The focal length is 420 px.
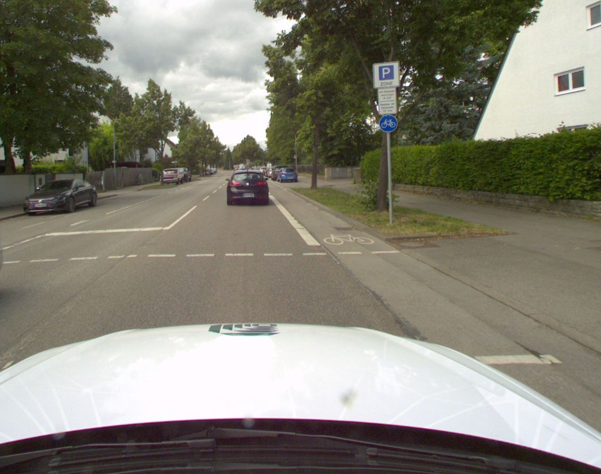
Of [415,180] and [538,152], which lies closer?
[538,152]

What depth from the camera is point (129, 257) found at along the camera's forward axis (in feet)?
23.0

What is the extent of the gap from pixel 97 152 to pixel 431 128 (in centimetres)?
3613

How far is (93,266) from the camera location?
635cm

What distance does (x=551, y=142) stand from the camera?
11187 mm

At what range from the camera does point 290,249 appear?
7907 millimetres

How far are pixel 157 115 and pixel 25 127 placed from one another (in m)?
18.3

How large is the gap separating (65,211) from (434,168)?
15.4 m

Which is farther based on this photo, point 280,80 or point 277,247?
point 280,80

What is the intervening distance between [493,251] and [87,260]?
6.76 m

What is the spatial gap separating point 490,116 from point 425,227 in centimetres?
2118

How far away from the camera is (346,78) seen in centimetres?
1640

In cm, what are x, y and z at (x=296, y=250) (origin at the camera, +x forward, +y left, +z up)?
(783, 13, -22)

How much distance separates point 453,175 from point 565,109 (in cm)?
1081

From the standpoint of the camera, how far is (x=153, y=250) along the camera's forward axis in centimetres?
757

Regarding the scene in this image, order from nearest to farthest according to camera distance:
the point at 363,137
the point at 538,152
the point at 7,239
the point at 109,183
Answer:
the point at 7,239 < the point at 538,152 < the point at 109,183 < the point at 363,137

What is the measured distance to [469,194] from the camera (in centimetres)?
1530

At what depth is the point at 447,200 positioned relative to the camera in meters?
16.2

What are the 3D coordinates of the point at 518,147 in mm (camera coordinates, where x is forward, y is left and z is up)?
(12547, -6008, 2556)

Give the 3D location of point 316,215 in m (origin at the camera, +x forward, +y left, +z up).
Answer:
(13.22, -0.42, 0.68)

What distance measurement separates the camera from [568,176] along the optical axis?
10632 millimetres

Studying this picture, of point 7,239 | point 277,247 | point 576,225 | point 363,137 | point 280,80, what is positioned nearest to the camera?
point 7,239

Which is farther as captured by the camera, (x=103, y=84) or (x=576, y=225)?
(x=103, y=84)
